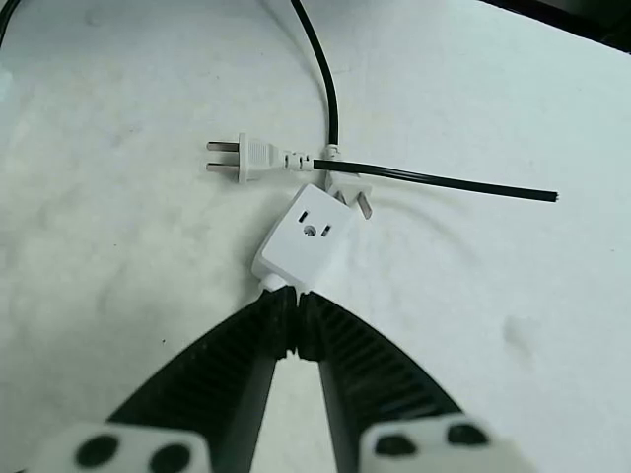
From the viewpoint of this photo, the white table near 117,256 is 8.2 inches away.
Of the spot at pixel 368,382 and the white rectangular plastic socket block near 305,236, the one nearer the lens is the spot at pixel 368,382.
A string stretched from the white table near 117,256 to the spot at pixel 61,213 would measure 1.3 inches.
Looking through the camera, the spot at pixel 61,213 is about 8.3 inches away.
Between the spot at pixel 299,389 and the spot at pixel 584,197, the object deeper in the scene is the spot at pixel 584,197.
The range from the camera to the spot at pixel 589,161 is 13.6 inches.
Looking through the camera, the spot at pixel 611,63 is about 17.4 inches away.
Looking through the camera, the spot at pixel 217,347 is about 4.3 inches away.
